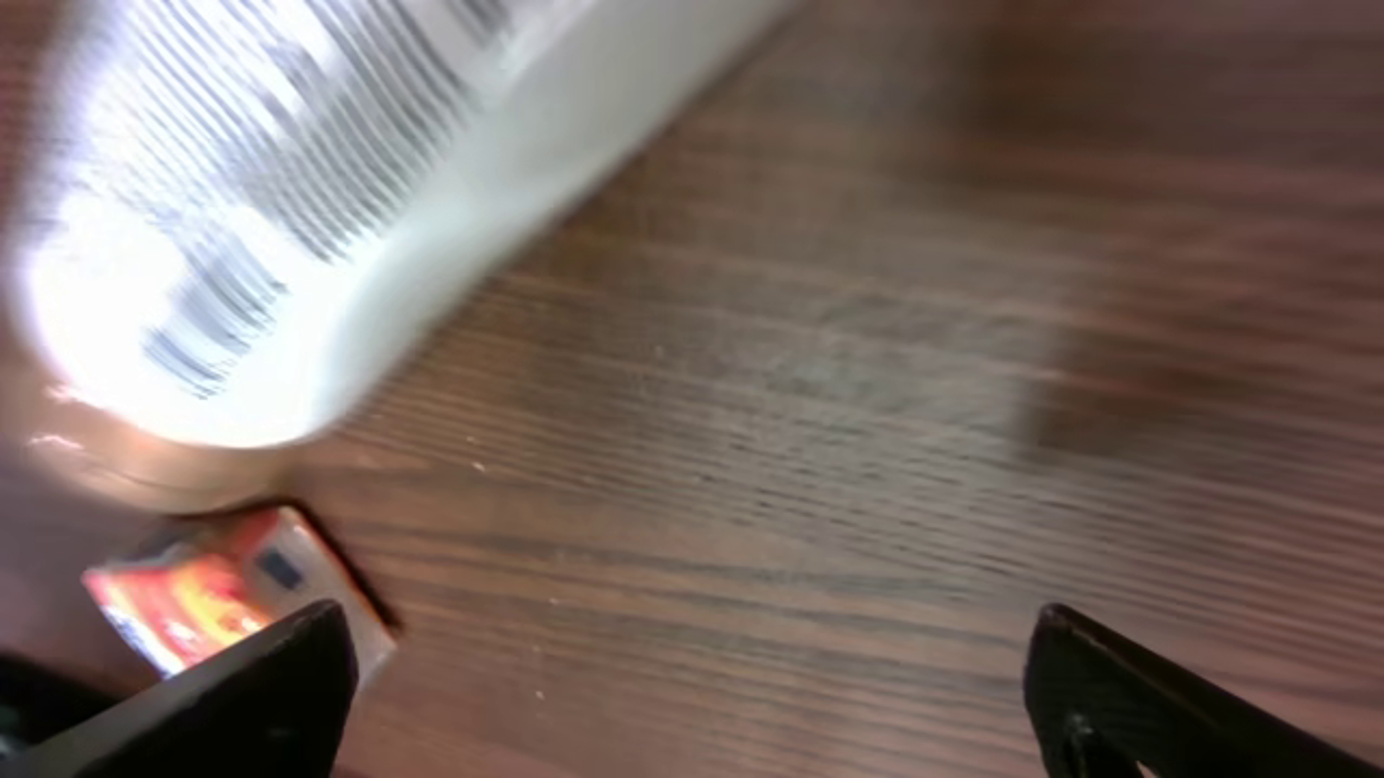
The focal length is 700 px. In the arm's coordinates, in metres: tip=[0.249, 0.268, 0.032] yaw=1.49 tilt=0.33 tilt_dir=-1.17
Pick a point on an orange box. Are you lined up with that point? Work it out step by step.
Orange box: pixel (206, 595)
Going straight down, the gripper lands at: (752, 461)
Error right in the picture ≈ -0.130 m
Error up in the picture ≈ -0.058 m
Picture right, in the arm's axes = (cos(yaw), sin(yaw)) = (cos(1.49), sin(1.49)) = (0.081, 0.997)
Picture up, in the arm's axes = (-sin(yaw), cos(yaw)) = (-0.997, 0.081)
Move = error right × picture right + error up × picture up = -0.130 × (0.081, 0.997) + (-0.058) × (-0.997, 0.081) = (0.047, -0.134) m
New position = tip + move = (0.249, 0.268) + (0.047, -0.134) = (0.296, 0.134) m
Length of the move = √(0.047² + (-0.134)²) = 0.142 m
Lined up (within 0.02 m)? 0.142 ≥ 0.02, so no
